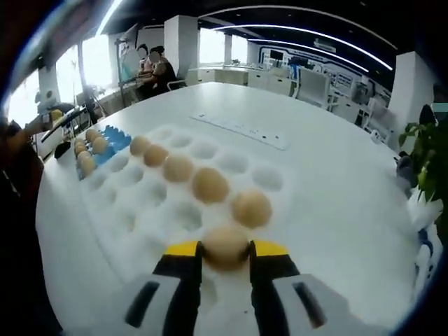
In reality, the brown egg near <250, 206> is 3.8 centimetres wide.
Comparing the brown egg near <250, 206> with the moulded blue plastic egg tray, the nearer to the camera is the brown egg.
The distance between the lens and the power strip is 32.1 centimetres.
